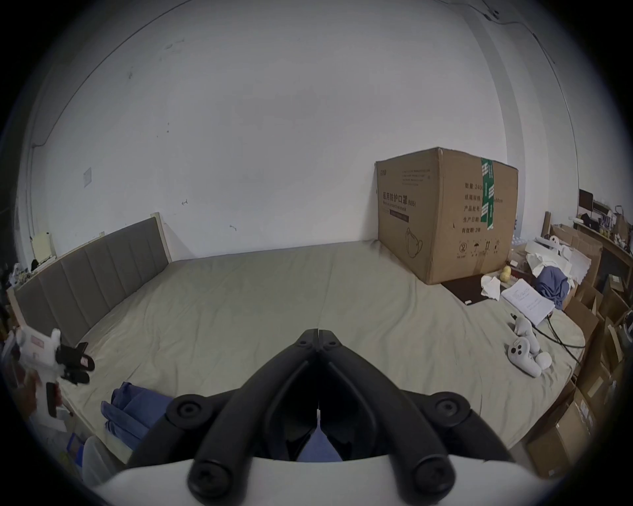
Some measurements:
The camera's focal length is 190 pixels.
Operator: Determine whether the point at (205, 314) is located at a distance greater than 270 millimetres from the camera.
Robot: Yes.
Operator: Determine whether the point at (296, 252) is located at a distance greater than 400 millimetres from the camera.
Robot: Yes.
Operator: Determine whether the point at (214, 243) is located at a distance greater than 2300 millimetres from the camera.
Robot: No.
Operator: Determine whether the point at (463, 296) is located at a distance greater than 290 millimetres from the camera.
Robot: Yes.
Operator: Determine whether the point at (299, 318) is located at a distance greater than 270 millimetres from the camera.
Robot: Yes.
Operator: Determine whether the point at (340, 273) is located at a distance greater than 1000 millimetres from the camera.
Robot: No.
Operator: What's the camera's distance to the point at (367, 197)?
Robot: 1103 millimetres.
Operator: Estimate, in the real 3D scene, the distance from the point at (299, 318) to the point at (463, 296).
Robot: 558 millimetres.
